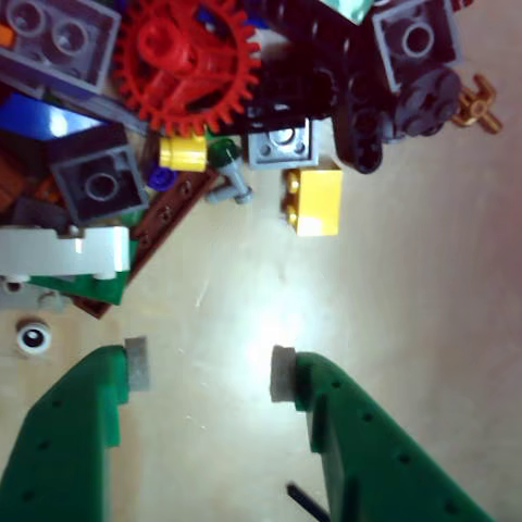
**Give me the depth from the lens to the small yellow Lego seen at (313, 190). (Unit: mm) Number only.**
113

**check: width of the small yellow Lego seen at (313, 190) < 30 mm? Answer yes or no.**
yes

